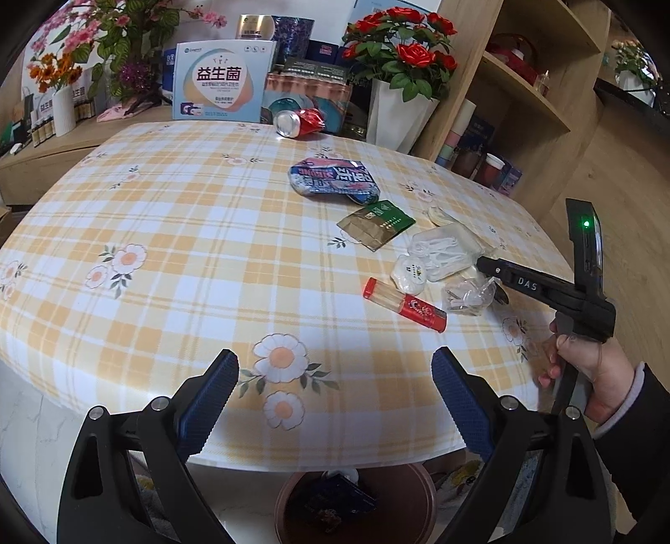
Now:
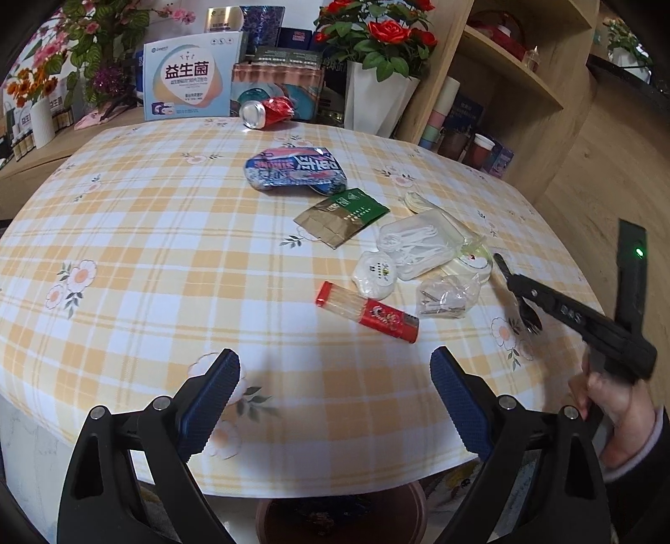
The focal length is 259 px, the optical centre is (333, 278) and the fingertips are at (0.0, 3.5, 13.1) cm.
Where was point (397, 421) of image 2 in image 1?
[431, 396]
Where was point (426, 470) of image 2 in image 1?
[453, 443]
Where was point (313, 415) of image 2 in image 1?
[367, 388]
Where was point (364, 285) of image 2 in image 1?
[402, 282]
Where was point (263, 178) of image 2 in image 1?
[308, 184]
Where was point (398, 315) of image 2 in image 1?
[430, 308]
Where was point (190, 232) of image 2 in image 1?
[243, 226]
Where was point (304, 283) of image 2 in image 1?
[351, 278]
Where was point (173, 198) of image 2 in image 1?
[220, 195]
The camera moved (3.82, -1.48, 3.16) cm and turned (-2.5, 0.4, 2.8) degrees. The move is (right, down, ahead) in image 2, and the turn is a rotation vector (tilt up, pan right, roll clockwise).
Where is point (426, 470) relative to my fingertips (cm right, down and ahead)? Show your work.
In image 1: (453, 443)
Lens distortion: too large to triangulate
Estimated depth ~ 13.9 cm
Right of the camera ~ 6.7 cm
Down from the camera ~ 13.9 cm
From the fingertips = (right, down, depth) - fingertips = (6.7, 13.9, 13.9) - (0.0, 3.5, 13.1) = (6.7, 10.4, 0.8) cm
Would closing now pinch that exact spot? no
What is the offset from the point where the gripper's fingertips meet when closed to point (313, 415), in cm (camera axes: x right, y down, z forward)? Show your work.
In image 1: (367, 388)
Lens distortion: too large to triangulate
Estimated depth ~ 14.4 cm
Right of the camera ~ -1.2 cm
Down from the camera ~ 8.5 cm
From the fingertips = (right, down, depth) - fingertips = (-1.2, 8.5, 14.4) - (0.0, 3.5, 13.1) = (-1.2, 5.0, 1.3) cm
Would closing now pinch that exact spot? no
